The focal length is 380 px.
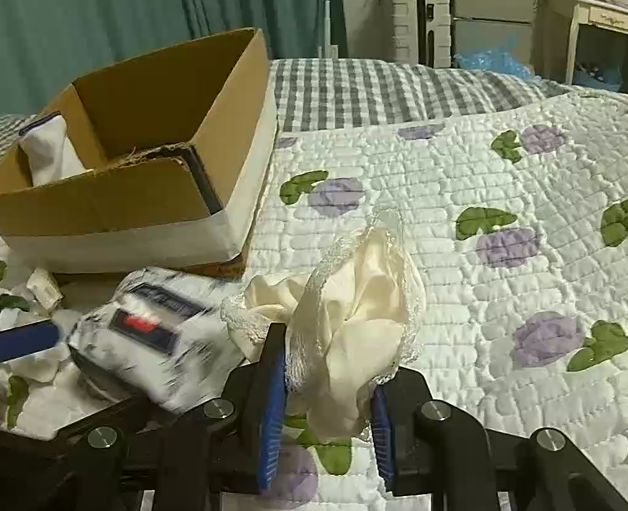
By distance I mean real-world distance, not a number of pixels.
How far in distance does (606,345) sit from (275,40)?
7.351 ft

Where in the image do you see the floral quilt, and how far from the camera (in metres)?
(575, 286), 0.200 metres

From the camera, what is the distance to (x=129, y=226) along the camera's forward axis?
0.221 m

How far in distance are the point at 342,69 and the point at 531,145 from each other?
0.881ft

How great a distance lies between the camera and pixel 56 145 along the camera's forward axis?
26.0 cm

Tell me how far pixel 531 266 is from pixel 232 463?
0.756 ft

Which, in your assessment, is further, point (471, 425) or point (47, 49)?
point (47, 49)

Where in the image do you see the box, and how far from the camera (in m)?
[139,166], 0.188 m

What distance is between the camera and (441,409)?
75mm

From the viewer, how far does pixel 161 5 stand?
1578 millimetres

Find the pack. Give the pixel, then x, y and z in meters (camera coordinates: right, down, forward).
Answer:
[146, 335], at (-0.082, 0.040, 0.172)

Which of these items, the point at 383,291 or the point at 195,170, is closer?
the point at 383,291

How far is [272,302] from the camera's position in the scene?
0.426 ft

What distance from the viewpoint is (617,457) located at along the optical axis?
0.107 m

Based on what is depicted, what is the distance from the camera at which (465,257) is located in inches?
9.85

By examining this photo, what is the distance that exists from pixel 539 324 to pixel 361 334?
0.157 m

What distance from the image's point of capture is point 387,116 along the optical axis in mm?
377

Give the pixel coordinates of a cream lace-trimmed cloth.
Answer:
(358,305)

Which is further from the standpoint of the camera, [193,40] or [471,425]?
[193,40]

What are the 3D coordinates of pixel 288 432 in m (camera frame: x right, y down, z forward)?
(-0.014, 0.093, 0.186)

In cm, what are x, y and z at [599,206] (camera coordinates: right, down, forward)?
(20.1, -3.2, 21.5)
